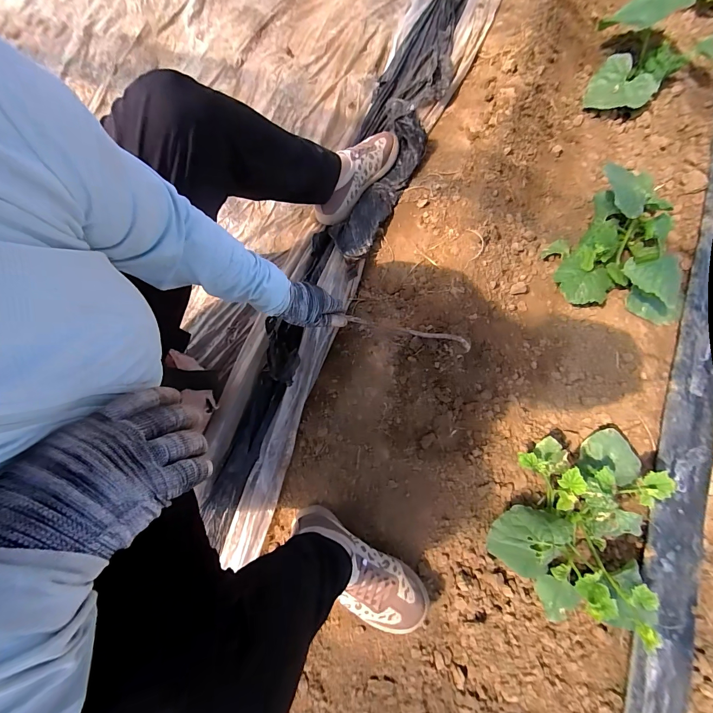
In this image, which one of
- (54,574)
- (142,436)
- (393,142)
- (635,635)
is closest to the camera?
(54,574)

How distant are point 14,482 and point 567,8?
1.300 meters

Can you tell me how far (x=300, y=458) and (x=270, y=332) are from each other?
0.250 m

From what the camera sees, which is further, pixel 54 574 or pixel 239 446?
pixel 239 446

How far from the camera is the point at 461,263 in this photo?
0.658 m

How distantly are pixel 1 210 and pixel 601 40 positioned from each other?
1.249 meters

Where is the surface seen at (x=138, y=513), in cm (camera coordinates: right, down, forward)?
(-12.3, 8.9, 19.1)

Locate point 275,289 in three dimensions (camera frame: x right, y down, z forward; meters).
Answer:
(-0.121, -0.100, 0.503)

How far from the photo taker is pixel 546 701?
1.828 feet

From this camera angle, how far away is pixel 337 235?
2.328 ft

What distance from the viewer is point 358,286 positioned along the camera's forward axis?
0.717 m

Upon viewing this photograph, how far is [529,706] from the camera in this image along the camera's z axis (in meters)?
0.557

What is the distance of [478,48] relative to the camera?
81.1cm

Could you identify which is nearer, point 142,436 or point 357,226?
point 142,436

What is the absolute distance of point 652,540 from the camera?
59.7cm

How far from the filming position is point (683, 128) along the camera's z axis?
30.92 inches

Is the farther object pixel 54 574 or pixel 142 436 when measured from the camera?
pixel 142 436

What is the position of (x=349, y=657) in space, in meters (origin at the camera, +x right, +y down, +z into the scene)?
(-0.012, 0.485, 0.543)

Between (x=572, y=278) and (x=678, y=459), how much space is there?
0.384 meters

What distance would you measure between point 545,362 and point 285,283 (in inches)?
20.86

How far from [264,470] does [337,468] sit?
0.455 feet

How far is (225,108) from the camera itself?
0.455 m

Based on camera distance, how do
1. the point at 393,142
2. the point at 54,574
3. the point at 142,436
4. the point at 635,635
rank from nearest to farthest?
1. the point at 54,574
2. the point at 142,436
3. the point at 635,635
4. the point at 393,142
